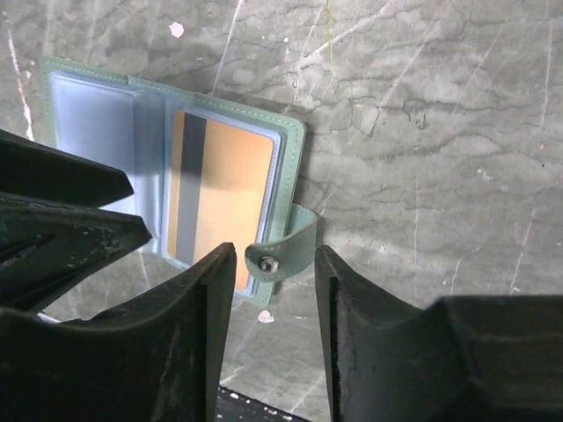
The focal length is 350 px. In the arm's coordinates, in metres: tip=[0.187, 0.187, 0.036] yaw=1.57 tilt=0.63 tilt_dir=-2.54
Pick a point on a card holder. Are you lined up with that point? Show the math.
Card holder: pixel (116, 120)
Spot straight below the gripper: (292, 235)
Gap right in the picture ≈ -0.101 m
Gap up in the picture ≈ 0.046 m
Picture right, in the arm's axes = (cos(yaw), sin(yaw)) = (cos(1.57), sin(1.57)) = (0.001, 1.000)
Picture up, in the arm's axes = (-sin(yaw), cos(yaw)) = (-1.000, 0.001)
Move = gap right × picture right + gap up × picture up = -0.101 × (0.001, 1.000) + 0.046 × (-1.000, 0.001) = (-0.046, -0.101) m
New position = tip + move = (0.187, 0.187) + (-0.046, -0.101) = (0.141, 0.086) m
Distance to move = √((-0.046)² + (-0.101)²) = 0.111 m
Lined up (within 0.02 m)? 0.111 ≥ 0.02, so no
